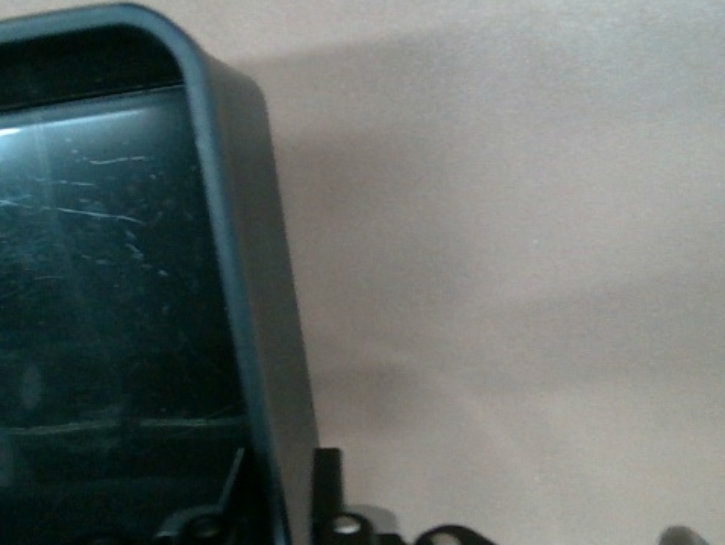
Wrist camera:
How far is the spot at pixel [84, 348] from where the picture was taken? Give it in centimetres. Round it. Roughly 22 centimetres
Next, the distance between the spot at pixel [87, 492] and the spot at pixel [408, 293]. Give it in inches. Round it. Roughly 6 inches
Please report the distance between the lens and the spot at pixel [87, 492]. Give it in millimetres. Roughly 237 millimetres
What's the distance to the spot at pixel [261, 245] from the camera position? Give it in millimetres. Roughly 138 millimetres
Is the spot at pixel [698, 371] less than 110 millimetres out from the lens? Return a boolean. False
